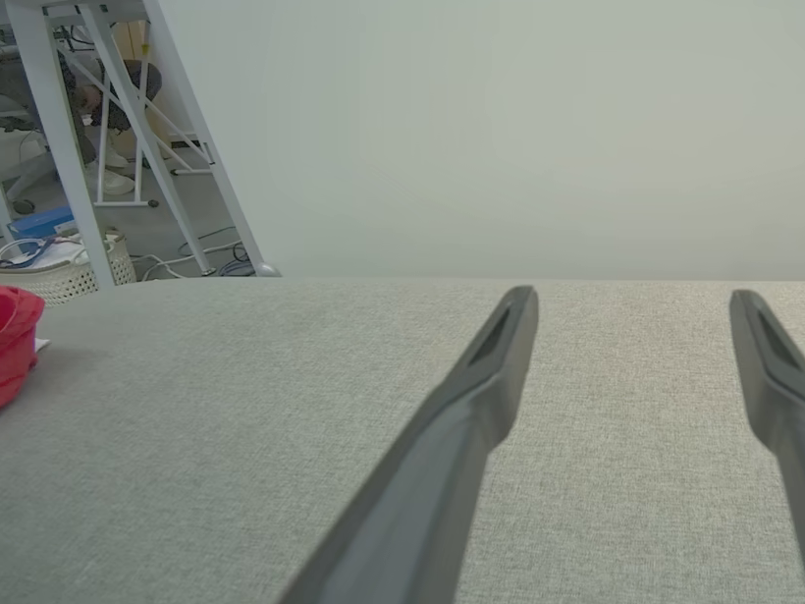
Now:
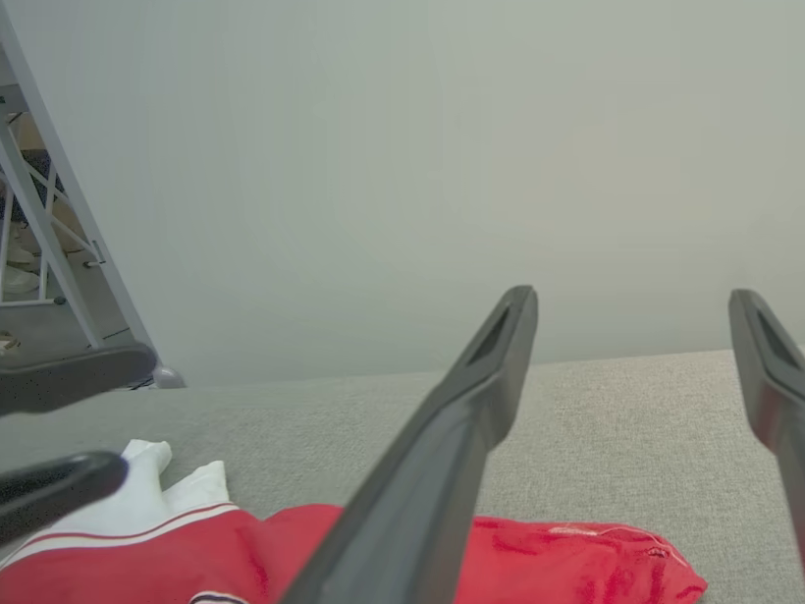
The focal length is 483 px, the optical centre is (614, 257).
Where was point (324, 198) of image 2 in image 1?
[415, 114]
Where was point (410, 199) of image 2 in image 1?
[495, 119]
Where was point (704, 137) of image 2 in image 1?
[788, 71]
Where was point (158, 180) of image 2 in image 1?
[264, 88]
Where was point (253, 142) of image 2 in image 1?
[352, 56]
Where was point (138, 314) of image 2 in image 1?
[244, 213]
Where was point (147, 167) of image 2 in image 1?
[255, 75]
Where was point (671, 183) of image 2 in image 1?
[749, 117]
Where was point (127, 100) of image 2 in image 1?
[237, 10]
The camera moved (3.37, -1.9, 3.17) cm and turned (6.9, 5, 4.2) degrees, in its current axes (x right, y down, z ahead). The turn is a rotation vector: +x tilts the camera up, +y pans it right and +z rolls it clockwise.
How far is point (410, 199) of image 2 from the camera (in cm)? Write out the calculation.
In image 1: (495, 119)
Lens distortion: small
Without the rotation = (495, 119) rotated by (-6.9, -5, -4.2) degrees = (445, 188)
Parallax in x = 445 - 410 = 35 px
Pixels from centre = 445 - 614 = -169 px
Depth = (focal length * move right - pixels from centre * move ahead) / parallax = (483 * 3.37 - (-169) * 3.17) / 35 = (1627.71 - (-535.73)) / 35 = 2163.44 / 35 = 61.8 cm
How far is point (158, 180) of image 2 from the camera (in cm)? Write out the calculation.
In image 1: (264, 88)
Lens distortion: too large to triangulate
Depth by eye ~ 61.7 cm
